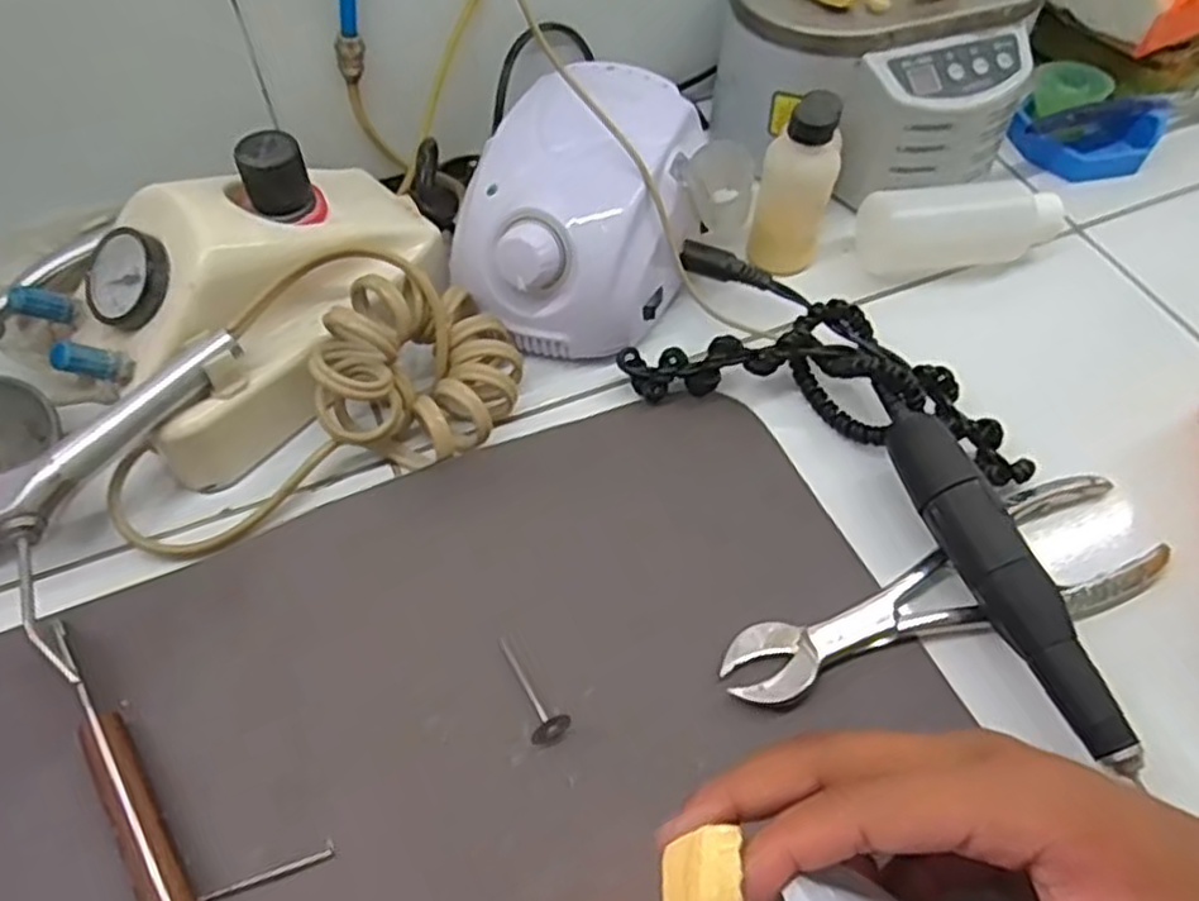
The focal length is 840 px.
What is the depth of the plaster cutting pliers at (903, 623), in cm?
34.2
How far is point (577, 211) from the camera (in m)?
0.380
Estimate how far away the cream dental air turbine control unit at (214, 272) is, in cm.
38.1
